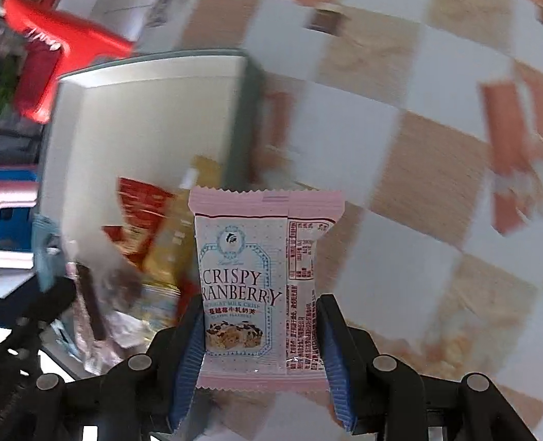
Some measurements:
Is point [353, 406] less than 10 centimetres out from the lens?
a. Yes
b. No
a. Yes

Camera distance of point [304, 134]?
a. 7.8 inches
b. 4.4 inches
a. 7.8 inches

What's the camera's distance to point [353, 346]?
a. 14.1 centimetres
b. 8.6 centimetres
b. 8.6 centimetres

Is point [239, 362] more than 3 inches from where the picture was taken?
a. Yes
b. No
a. Yes

